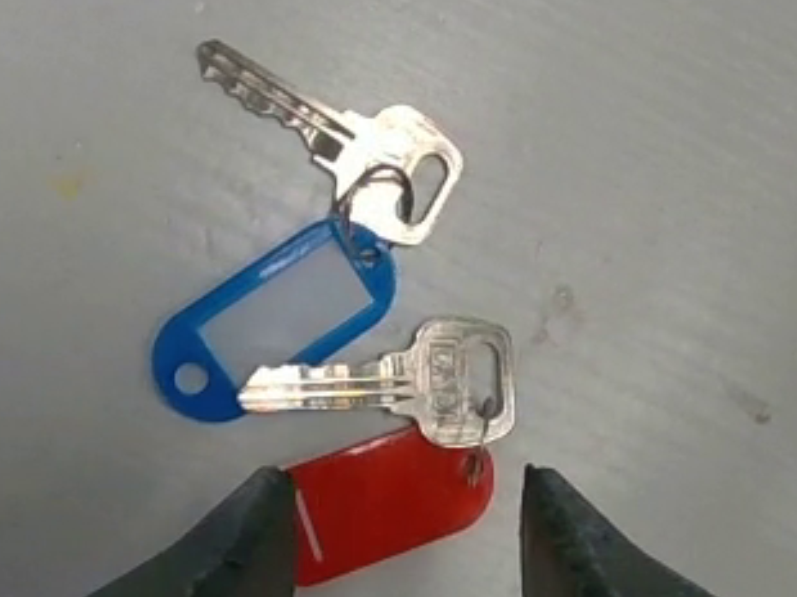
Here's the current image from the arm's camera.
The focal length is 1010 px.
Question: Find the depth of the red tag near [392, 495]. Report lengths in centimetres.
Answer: 19.0

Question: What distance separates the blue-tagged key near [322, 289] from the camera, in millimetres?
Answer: 186

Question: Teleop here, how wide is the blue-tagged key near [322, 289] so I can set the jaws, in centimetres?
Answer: 2.0

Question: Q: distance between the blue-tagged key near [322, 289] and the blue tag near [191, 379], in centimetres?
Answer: 2.9

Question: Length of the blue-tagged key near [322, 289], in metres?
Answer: 0.048

